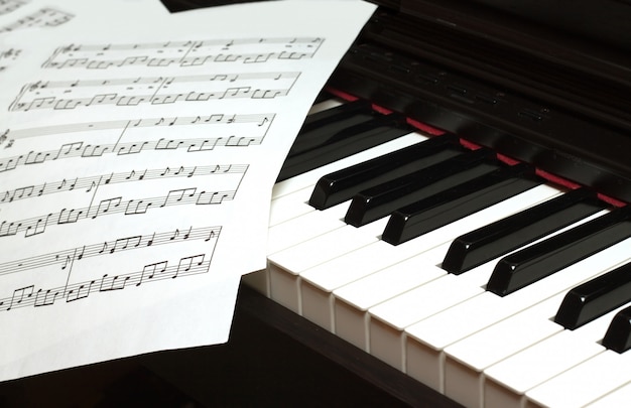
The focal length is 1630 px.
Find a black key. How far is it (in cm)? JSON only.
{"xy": [519, 231], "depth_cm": 79.4}
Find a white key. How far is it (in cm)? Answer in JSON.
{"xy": [453, 296], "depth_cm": 75.3}
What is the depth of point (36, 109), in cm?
93.0
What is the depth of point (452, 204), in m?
0.820
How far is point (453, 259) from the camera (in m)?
0.774
